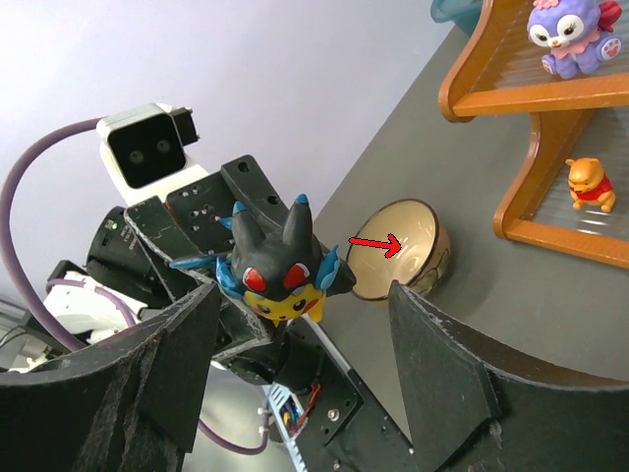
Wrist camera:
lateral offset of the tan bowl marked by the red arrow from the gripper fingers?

That's 108 mm to the right.

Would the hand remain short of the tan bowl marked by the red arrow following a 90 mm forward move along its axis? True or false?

true

